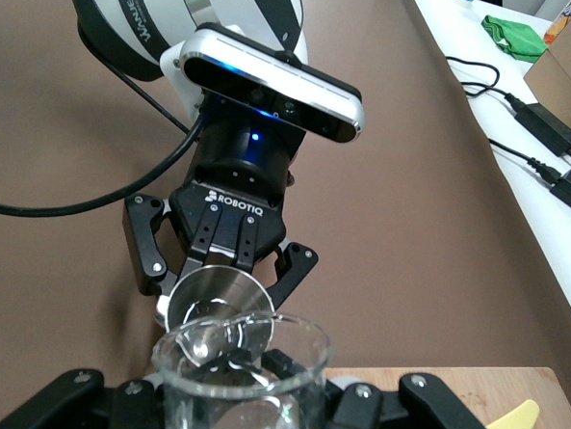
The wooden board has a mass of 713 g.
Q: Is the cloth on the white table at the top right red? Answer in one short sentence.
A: No, the cloth is green.
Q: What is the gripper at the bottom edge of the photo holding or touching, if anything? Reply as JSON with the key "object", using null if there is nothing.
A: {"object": "clear glass container"}
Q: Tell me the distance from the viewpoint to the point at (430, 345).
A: Around 340 mm.
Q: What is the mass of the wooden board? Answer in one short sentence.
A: The wooden board has a mass of 713 g.
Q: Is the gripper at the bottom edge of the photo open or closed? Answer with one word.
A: Open
